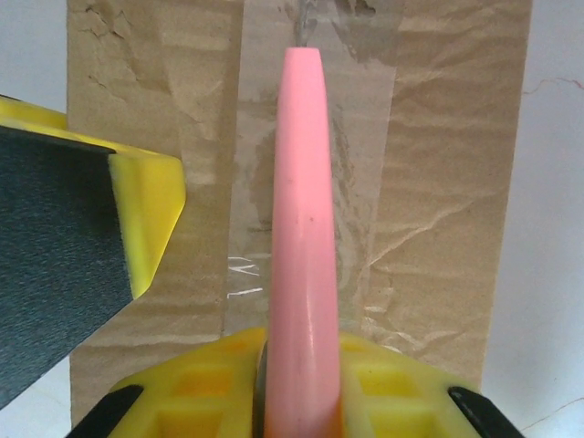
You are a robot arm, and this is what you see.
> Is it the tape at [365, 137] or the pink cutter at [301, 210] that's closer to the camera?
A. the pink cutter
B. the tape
A
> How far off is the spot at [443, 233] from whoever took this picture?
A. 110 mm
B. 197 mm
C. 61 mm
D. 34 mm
A
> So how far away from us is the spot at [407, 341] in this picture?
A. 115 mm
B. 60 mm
A
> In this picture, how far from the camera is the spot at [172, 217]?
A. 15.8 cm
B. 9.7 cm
B
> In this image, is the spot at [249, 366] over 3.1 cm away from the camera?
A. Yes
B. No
A
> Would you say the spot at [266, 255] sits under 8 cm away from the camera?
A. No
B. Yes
A
